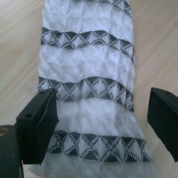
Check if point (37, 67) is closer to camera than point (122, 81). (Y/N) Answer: N
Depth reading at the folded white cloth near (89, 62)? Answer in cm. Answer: 10.3 centimeters
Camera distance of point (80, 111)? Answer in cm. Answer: 9.8 centimeters
